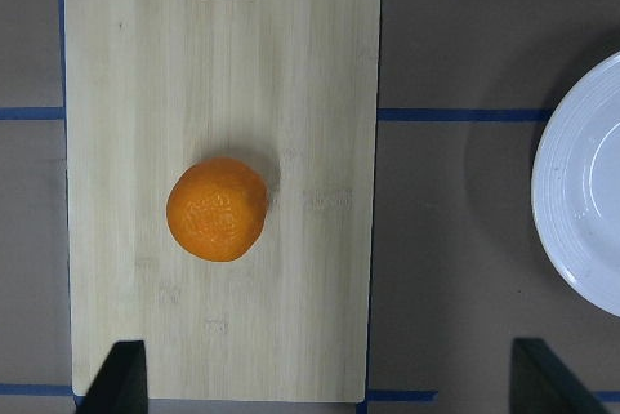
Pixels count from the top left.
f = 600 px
Which way should the end effector shift to line up with the orange, left or right? Return JSON. -> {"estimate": "left"}
From the camera, how far is the orange? I need it in cm. A rough figure will do. Return JSON. -> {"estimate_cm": 41}
